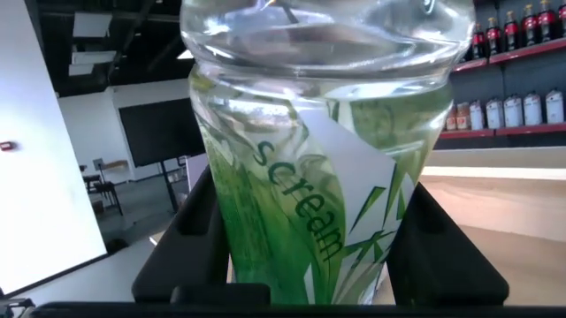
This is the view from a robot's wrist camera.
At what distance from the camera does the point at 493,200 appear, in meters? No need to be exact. 0.57 m
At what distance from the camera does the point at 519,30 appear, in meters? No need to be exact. 1.62 m
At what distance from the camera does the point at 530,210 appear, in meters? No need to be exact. 0.53 m
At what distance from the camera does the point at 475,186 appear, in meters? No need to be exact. 0.59 m
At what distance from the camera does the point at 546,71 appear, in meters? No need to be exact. 1.72 m
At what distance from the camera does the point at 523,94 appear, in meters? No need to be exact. 1.83 m
